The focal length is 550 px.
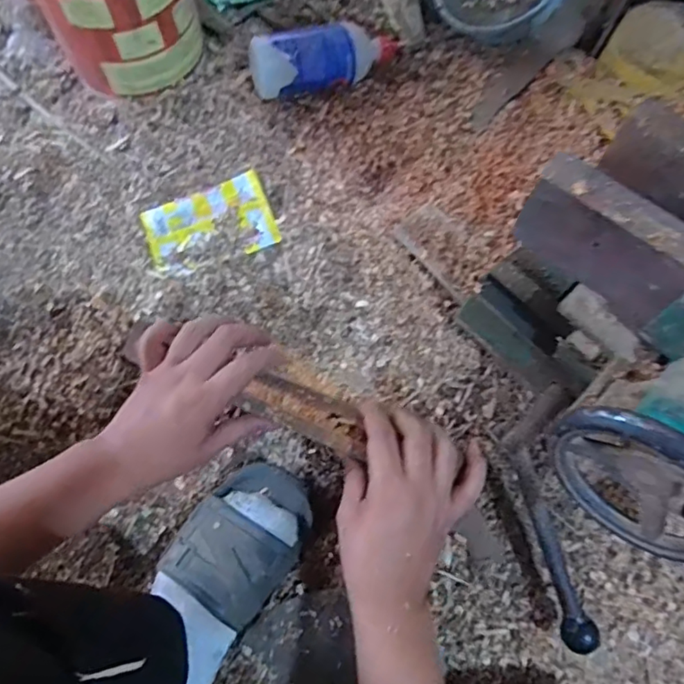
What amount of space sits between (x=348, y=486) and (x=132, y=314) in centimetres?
32.8

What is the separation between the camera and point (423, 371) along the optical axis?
0.601 meters

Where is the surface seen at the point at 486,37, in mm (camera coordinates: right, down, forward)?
(190, -401, 728)

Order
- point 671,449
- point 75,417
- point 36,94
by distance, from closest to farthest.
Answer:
point 671,449, point 75,417, point 36,94

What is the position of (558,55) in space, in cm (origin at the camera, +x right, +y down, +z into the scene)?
(27.9, -36.9, 71.3)

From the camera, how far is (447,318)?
1.993 ft

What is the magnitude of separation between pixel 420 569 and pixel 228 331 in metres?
0.240

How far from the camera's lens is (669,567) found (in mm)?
512

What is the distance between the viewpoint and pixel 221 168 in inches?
27.90

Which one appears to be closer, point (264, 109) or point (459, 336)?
point (459, 336)

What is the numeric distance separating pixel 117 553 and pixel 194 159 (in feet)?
1.576

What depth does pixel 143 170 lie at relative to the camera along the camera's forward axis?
2.313ft

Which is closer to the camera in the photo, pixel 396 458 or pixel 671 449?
pixel 671 449

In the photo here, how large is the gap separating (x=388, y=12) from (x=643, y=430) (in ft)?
2.377

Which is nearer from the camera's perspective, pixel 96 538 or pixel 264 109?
pixel 96 538

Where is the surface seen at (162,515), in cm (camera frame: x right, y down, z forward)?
(-19.6, 18.9, 60.5)

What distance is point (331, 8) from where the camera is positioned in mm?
791

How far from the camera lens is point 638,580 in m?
0.518

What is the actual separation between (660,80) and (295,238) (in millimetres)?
426

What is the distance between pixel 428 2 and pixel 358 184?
0.286 metres

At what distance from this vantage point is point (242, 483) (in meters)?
0.574

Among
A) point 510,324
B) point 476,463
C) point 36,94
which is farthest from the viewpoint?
point 36,94

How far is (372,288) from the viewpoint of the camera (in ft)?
2.101
